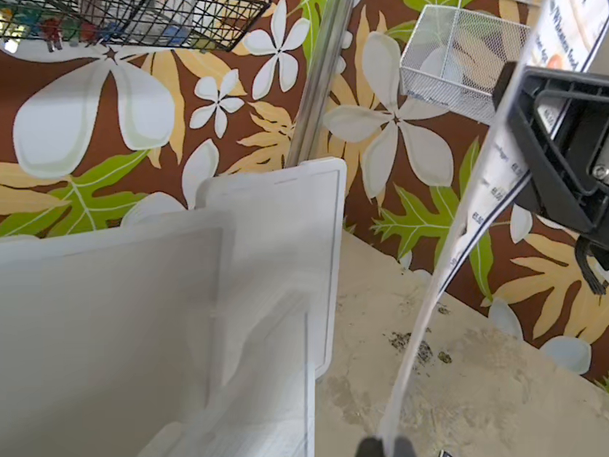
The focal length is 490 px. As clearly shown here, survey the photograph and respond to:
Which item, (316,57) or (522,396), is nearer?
(522,396)

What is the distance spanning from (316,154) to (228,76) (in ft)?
0.86

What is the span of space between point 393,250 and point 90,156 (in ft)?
1.63

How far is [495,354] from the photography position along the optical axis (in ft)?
2.10

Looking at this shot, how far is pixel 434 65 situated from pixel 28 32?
51.2cm

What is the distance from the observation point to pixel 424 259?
2.726ft

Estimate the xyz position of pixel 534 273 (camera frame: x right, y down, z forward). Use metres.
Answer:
(0.359, 0.066, 0.715)

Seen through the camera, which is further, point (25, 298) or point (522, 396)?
point (522, 396)

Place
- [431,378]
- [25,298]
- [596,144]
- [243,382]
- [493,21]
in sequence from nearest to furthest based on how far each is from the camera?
[596,144]
[243,382]
[25,298]
[431,378]
[493,21]

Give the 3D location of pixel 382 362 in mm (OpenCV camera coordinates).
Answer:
(97, 145, 582)

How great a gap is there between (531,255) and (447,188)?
0.536 ft

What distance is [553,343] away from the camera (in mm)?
725

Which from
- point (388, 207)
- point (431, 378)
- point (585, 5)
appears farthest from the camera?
point (388, 207)

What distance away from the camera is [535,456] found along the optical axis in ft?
1.68

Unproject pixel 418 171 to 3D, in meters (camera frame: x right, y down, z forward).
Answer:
(0.196, -0.091, 0.794)

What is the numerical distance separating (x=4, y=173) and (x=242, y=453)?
1.353 feet

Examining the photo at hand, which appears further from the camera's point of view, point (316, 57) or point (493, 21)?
point (316, 57)

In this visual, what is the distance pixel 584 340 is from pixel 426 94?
0.42 metres

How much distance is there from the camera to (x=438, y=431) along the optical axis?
0.51 metres

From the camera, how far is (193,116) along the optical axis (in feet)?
2.23

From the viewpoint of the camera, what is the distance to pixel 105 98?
22.45 inches

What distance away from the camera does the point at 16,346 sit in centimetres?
27.5

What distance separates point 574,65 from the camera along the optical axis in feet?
0.61
